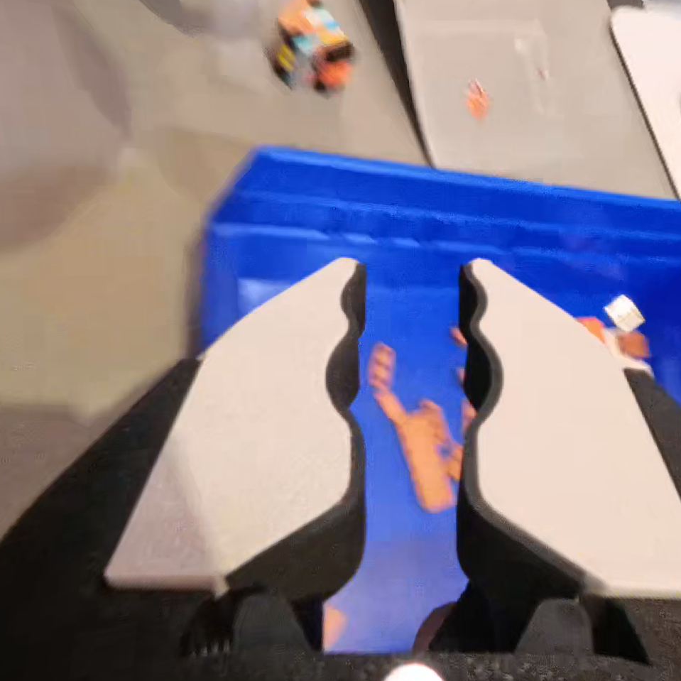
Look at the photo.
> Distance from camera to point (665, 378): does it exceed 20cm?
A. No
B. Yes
B
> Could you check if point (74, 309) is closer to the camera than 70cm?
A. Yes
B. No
A
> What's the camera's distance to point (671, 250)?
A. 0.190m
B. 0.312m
B
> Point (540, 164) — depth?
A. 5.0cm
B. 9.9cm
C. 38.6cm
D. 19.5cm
C
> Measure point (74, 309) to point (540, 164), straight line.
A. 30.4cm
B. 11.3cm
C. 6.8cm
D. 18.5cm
A
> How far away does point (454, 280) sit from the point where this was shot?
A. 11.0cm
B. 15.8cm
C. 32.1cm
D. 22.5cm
C
